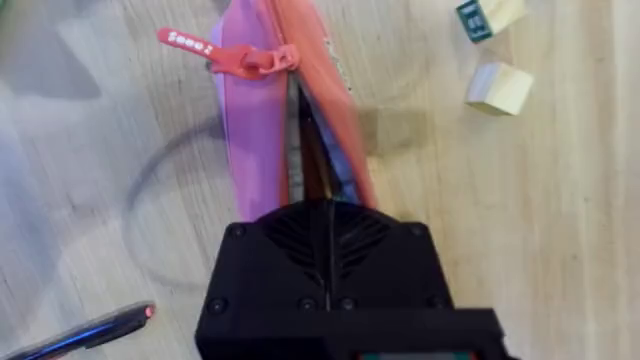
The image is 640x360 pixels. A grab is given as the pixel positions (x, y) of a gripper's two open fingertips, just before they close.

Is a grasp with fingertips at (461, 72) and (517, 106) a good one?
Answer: Yes

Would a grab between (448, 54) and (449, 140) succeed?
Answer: No

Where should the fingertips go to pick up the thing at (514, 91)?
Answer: [[446, 119], [531, 57]]

